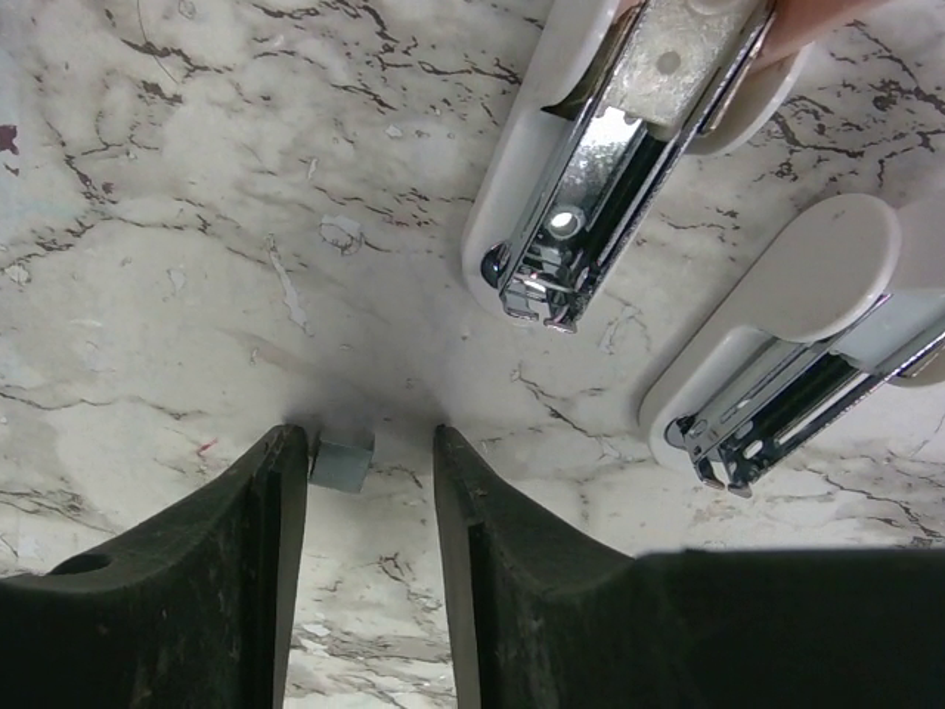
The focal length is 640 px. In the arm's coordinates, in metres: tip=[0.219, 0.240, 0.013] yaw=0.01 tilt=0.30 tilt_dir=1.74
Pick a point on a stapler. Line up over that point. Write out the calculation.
Stapler: pixel (867, 306)
Where the gripper would land: (368, 434)
Gap right in the image ~ 0.079 m
Gap up in the image ~ 0.051 m
Image right, in the arm's axes = (cos(yaw), sin(yaw)) = (cos(0.01), sin(0.01)) = (1.000, 0.010)
Image up, in the arm's axes = (-sin(yaw), cos(yaw)) = (-0.010, 1.000)
Move = gap right * image right + gap up * image up = 0.079 * (1.000, 0.010) + 0.051 * (-0.010, 1.000) = (0.078, 0.052) m
Goal = tip + move = (0.219, 0.240) + (0.078, 0.052) = (0.297, 0.292) m
Length of the move = sqrt(0.078**2 + 0.052**2) = 0.094 m
Already lined up (within 0.02 m)? 0.094 >= 0.02, so no
